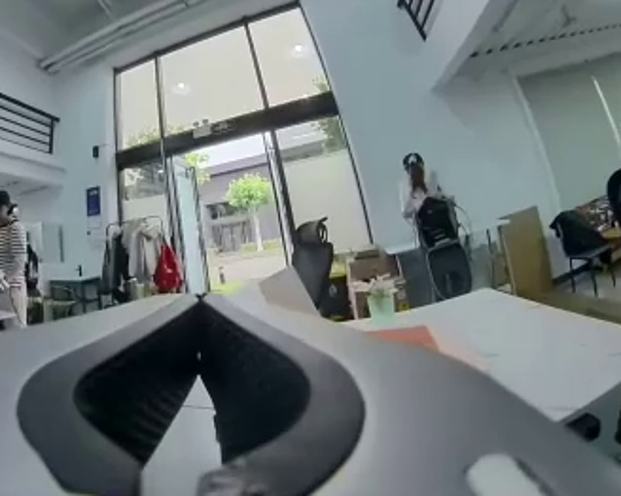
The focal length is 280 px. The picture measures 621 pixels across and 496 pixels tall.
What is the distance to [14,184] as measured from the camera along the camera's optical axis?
3.002m

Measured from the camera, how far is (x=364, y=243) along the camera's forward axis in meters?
3.536

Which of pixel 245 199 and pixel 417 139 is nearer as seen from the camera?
pixel 417 139

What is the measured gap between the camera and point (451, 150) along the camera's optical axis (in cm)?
312.4

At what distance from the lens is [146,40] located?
9.946 ft

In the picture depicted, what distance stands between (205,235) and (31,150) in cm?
294.8

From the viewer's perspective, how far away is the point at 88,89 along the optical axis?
3088mm

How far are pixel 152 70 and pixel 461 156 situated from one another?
14.684 ft

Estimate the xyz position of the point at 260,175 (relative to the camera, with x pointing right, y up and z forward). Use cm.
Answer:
(-64.0, 95.5, 373.6)

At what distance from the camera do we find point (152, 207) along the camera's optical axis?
11.637ft

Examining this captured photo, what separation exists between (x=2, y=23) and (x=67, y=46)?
1.170 metres

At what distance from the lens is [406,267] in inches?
114.96

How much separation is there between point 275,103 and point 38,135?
3802mm

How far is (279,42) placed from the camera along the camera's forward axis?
131.31 inches

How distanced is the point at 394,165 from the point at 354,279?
128.6 cm

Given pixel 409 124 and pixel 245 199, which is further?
pixel 245 199

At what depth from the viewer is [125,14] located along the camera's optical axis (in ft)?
8.874

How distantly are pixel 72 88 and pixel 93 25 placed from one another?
1197mm

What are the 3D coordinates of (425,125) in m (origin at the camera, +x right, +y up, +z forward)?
(1.348, 1.258, 3.117)

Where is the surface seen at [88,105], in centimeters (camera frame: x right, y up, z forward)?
(-339.0, 210.0, 311.3)
